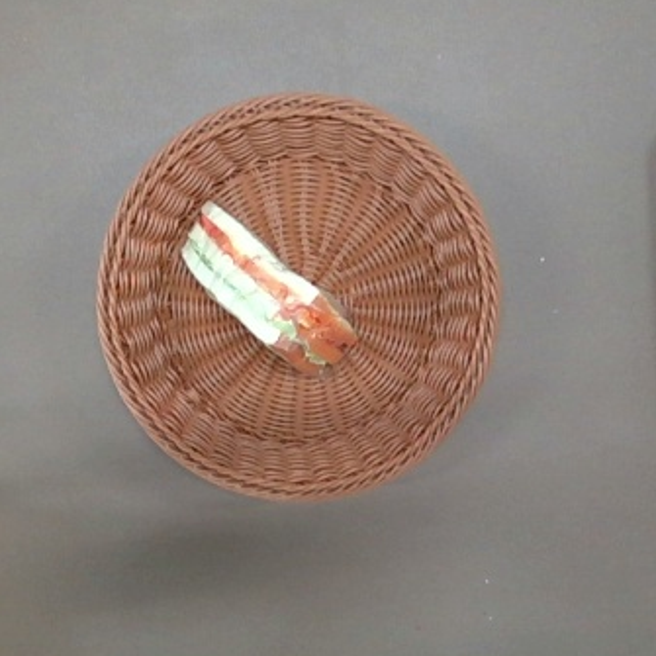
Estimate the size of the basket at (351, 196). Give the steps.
Physical size ≈ 29.1 cm
Opposite edges: (298, 94), (298, 498)
Size in the image = 498 − 94 = 404 px
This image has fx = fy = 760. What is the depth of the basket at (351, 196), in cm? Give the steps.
Distance from the camera = focal length × physical size ÷ size in the image = 760 × 29.1 ÷ 404 = 54.7 cm
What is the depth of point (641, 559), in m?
0.660
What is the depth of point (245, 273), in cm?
56.0
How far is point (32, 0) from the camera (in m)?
0.556
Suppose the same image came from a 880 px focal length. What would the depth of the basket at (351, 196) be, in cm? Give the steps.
Distance from the camera = focal length × physical size ÷ size in the image = 880 × 29.1 ÷ 404 = 63.4 cm
